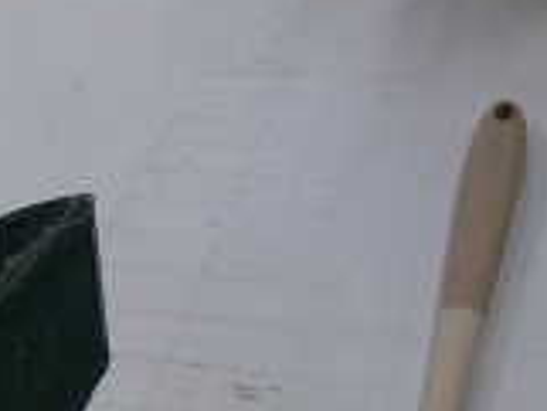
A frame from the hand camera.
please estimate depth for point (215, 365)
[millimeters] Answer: 256
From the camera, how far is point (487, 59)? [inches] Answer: 14.4
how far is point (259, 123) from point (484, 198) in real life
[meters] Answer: 0.120
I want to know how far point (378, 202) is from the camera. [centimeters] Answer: 30.2
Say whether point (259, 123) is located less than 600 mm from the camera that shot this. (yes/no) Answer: Yes
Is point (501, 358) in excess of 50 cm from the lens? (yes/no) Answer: No
